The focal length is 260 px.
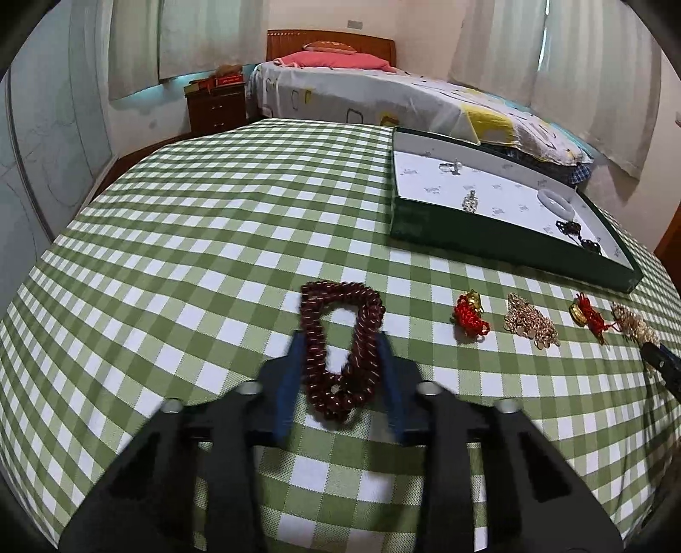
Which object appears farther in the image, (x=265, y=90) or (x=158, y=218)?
(x=265, y=90)

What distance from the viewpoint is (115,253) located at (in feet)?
0.54

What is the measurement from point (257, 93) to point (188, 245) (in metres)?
2.06

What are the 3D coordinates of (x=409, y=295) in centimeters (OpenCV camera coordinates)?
(4.2, 1.3, 15.7)

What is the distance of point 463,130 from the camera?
0.46 meters

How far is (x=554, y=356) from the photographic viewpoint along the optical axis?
0.12 m

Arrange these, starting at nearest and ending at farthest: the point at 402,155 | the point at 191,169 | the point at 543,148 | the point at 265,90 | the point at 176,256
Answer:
the point at 176,256
the point at 191,169
the point at 402,155
the point at 543,148
the point at 265,90

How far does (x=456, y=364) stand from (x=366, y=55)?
95.48 inches

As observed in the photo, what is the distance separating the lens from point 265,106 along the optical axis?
1500 mm

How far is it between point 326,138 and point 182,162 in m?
0.21

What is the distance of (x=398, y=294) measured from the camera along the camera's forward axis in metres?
0.16

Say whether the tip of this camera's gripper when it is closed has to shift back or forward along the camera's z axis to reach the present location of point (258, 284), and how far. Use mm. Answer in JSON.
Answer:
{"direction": "forward", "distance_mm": 24}

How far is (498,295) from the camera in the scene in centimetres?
15.9

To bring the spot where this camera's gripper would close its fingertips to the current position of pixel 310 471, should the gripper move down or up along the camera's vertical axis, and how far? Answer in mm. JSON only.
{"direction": "down", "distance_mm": 47}

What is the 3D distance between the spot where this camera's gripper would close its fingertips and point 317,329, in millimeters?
14

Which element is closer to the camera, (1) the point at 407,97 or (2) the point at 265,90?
(1) the point at 407,97

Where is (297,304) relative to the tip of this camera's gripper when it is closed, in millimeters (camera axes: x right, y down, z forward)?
(-24, -18, 16)

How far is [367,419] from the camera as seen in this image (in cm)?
10.4

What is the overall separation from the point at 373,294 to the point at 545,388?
4.91 inches

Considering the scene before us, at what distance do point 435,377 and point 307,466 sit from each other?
0.07 metres

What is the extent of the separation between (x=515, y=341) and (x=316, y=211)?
17.8 centimetres

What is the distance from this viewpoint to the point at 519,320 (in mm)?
141

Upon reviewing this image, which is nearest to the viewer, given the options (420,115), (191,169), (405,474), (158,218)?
(405,474)

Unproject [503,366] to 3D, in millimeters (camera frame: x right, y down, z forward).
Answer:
(93, 53, 123)

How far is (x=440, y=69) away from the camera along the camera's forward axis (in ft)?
5.58

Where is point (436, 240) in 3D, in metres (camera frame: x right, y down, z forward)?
(0.070, -0.025, 0.184)

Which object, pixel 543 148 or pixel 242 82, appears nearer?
pixel 543 148
